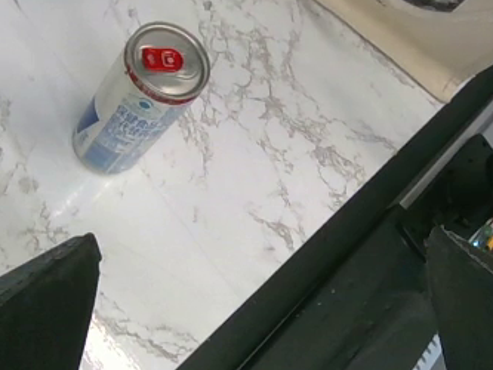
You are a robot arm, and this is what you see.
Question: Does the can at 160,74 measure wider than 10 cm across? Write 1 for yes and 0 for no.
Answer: 0

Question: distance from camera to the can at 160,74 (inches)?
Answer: 13.2 in from the camera.

